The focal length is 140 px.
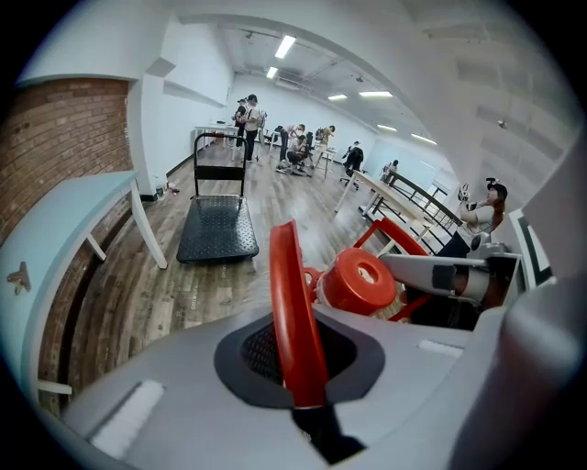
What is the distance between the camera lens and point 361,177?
1.735 meters

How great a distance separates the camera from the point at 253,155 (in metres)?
3.713

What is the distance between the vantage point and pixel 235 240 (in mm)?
1036

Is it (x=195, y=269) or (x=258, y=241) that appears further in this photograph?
(x=258, y=241)

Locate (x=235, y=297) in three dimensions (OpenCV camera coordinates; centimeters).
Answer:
(-39.9, 44.6, 87.0)

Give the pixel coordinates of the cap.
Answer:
(357,279)

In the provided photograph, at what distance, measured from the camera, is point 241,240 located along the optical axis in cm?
104.8

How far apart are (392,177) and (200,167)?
10.388 feet

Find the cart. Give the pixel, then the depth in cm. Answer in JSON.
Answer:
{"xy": [215, 229], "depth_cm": 105.6}

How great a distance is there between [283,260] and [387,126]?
8.706 metres

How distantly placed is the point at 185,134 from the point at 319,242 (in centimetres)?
323.8

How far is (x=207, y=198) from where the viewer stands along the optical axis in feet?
4.331

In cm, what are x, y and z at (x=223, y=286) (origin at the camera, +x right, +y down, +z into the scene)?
(-50.0, 38.2, 90.0)

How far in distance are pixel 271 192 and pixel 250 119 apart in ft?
6.866

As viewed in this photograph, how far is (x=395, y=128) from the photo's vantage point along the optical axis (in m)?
4.728

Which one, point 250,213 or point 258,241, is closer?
point 258,241

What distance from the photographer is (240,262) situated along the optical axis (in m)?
1.093

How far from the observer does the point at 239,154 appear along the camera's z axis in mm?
3475

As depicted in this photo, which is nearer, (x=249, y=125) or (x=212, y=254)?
(x=212, y=254)
